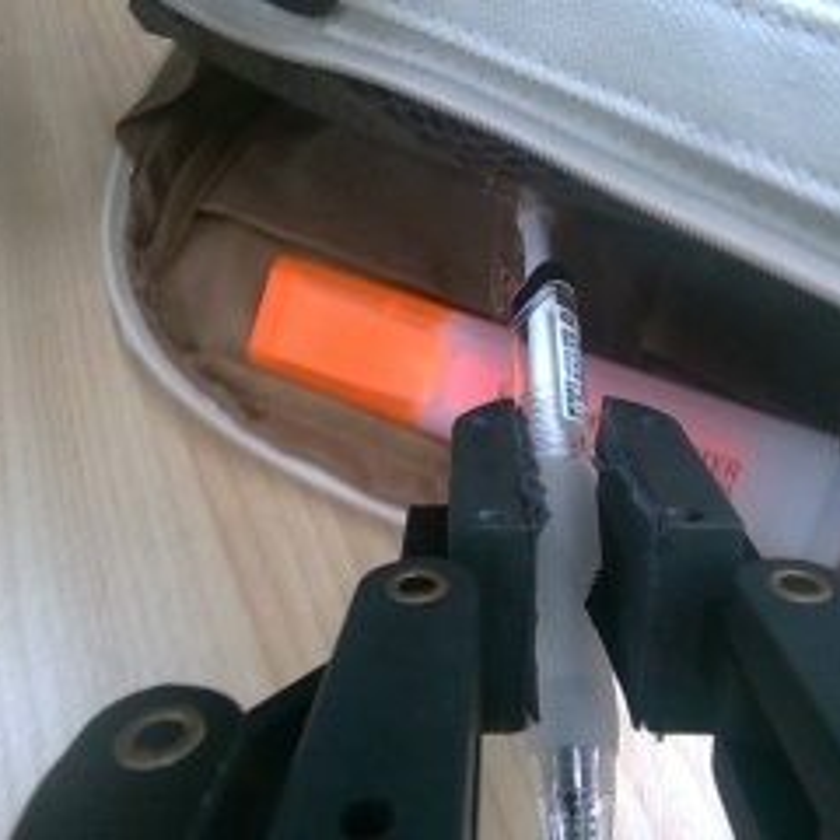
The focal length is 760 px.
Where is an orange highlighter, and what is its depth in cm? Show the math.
Location: (414, 358)
Endpoints: (361, 409), (401, 293)
Size in pixels = sqrt((401 - 361)**2 + (409 - 293)**2) = 123 px
Real size ~ 2.4 cm
Distance from the camera = focal length * real size / size in pixels = 760 * 2.4 / 123 = 14.8 cm
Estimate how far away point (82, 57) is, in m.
0.22
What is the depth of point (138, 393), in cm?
17.1
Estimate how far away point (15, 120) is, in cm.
20.8
